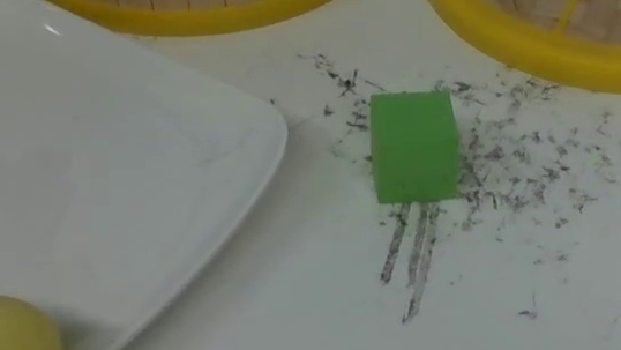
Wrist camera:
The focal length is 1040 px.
What's the camera depth reading for the surface at (154, 312)?
Options: 1006 mm | 629 mm | 1608 mm | 394 mm
=> 394 mm
Relative to the camera, is the surface at (54, 246) farther off than the surface at (360, 16)?
Options: Yes | No
=> No
Compute the depth of the surface at (322, 75) in camera coordinates.
Options: 1014 mm | 518 mm
=> 518 mm
